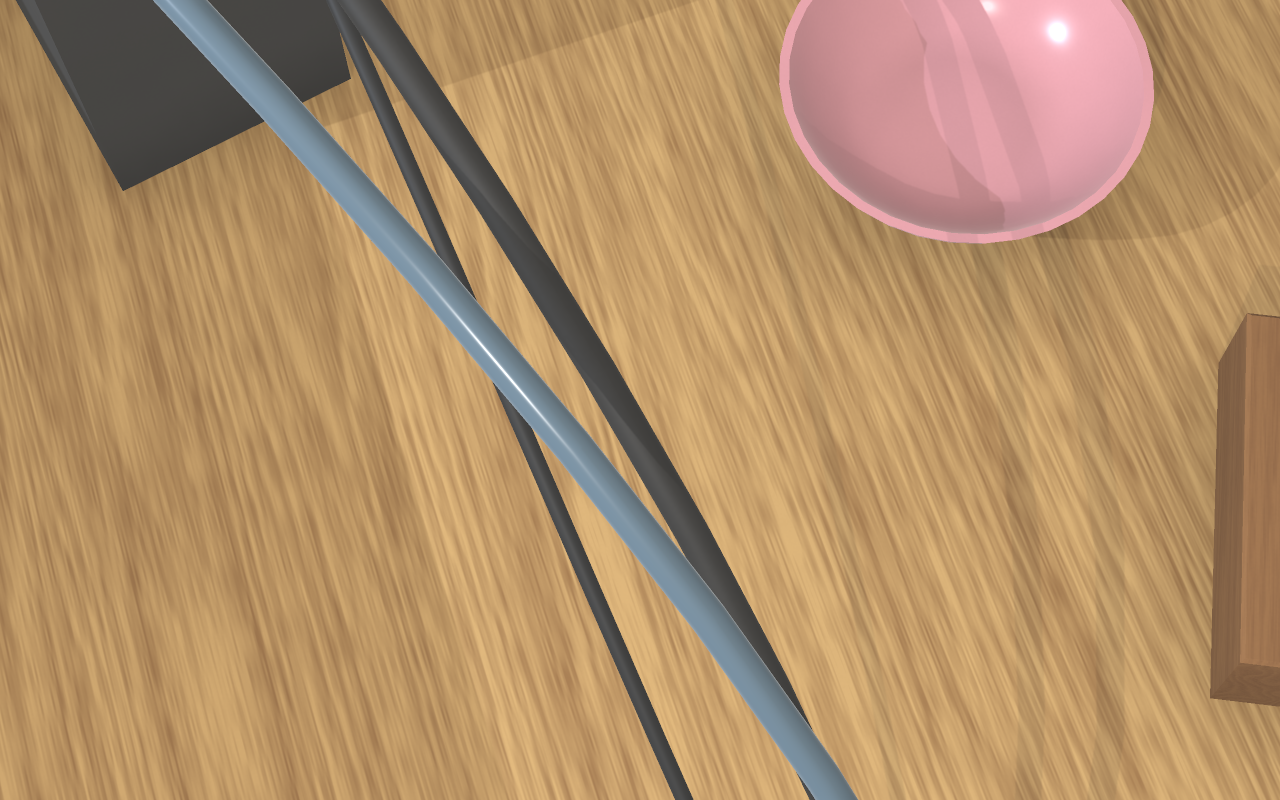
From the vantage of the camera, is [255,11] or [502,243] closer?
[502,243]

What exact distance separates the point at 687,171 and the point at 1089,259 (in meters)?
0.126

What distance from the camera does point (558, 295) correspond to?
0.345 meters

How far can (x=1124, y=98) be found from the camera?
0.663 metres

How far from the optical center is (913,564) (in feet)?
2.057

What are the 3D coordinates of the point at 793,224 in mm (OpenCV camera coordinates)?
(47, -54, 671)

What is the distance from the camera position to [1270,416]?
605mm

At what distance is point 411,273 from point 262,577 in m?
0.326

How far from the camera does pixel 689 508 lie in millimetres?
357

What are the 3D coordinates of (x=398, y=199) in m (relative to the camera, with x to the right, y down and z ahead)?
(-0.075, -0.062, 0.676)

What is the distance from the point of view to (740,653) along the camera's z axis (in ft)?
1.095

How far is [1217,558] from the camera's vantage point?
0.620 metres

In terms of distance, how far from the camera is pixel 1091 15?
675 mm

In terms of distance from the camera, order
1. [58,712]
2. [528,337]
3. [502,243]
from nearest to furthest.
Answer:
[502,243]
[58,712]
[528,337]

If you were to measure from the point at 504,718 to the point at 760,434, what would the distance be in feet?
0.371

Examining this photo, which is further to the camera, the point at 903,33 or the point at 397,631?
the point at 903,33

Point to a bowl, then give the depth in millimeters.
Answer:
[968,109], 683 millimeters

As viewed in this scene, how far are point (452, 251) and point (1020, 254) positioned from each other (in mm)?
301
